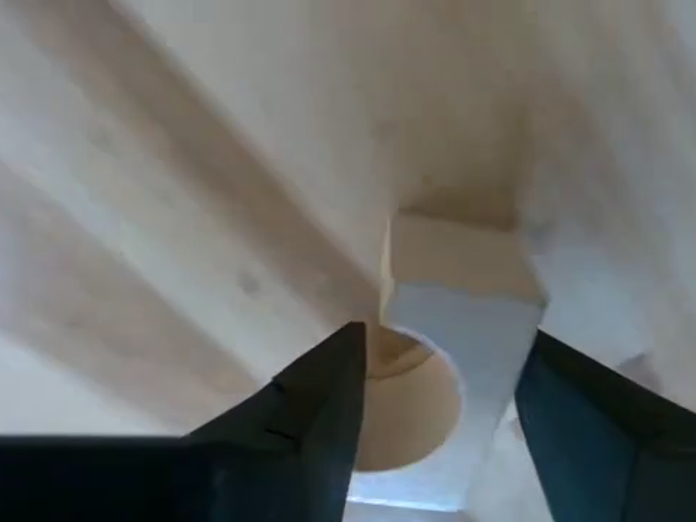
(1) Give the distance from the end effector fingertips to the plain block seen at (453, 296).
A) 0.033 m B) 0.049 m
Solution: A)
